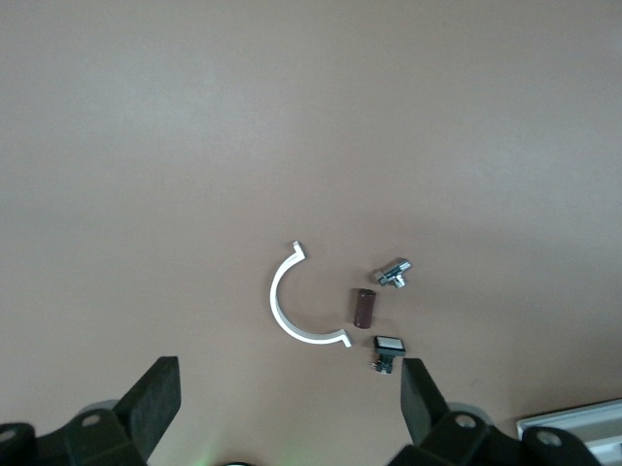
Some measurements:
Prompt: How far off is the point at (127, 45) from whoever took this picture? Answer in a sentence.
Response: The point at (127, 45) sits about 22.3 inches away.

Prompt: How far is the point at (368, 128) from where the picture was taken? Tell me briefly.
Response: About 23.2 inches.

Prompt: How much distance lies between the point at (584, 350) and the point at (605, 26), point to point? Answer in a sentence.
Response: They're about 20.8 inches apart.

Prompt: Distance from camera to the point at (513, 123): does it exceed 11 inches?
Response: Yes

Prompt: the depth at the point at (225, 317)? Answer in a sentence.
Response: The point at (225, 317) sits about 25.6 inches away.

Prompt: Seen from the camera, which is farther off, the point at (584, 350) or the point at (605, 26)? Answer in a sentence.
Response: It would be the point at (584, 350).

